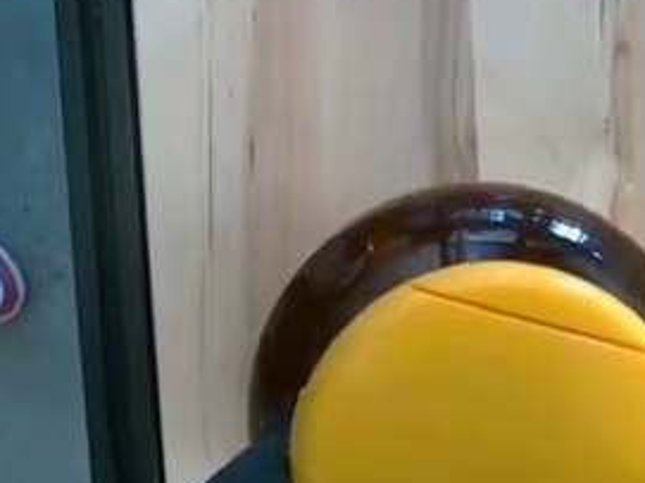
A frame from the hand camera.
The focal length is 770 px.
(1) Is it more than 0.5 metres from the camera to the surface at (179, 286)? Return a boolean.
Solution: false
(2) Which one is less deep in the scene, the surface at (496, 450) or the surface at (110, 198)? Answer in a sentence.
Solution: Checking the surface at (496, 450) against the surface at (110, 198), the one with less depth is the surface at (496, 450).
(3) What's the depth of the amber jar at (481, 448) in this frame? Answer in a sentence.
Solution: The camera is separated from the amber jar at (481, 448) by 0.081 metres.
(4) Estimate how far from the lens the surface at (234, 129) is. Answer in a sentence.
Solution: The scene depth at the surface at (234, 129) is 0.228 metres.
(5) Check whether the distance from the camera to the surface at (160, 336) is below 0.12 metres. Return a boolean.
Solution: false
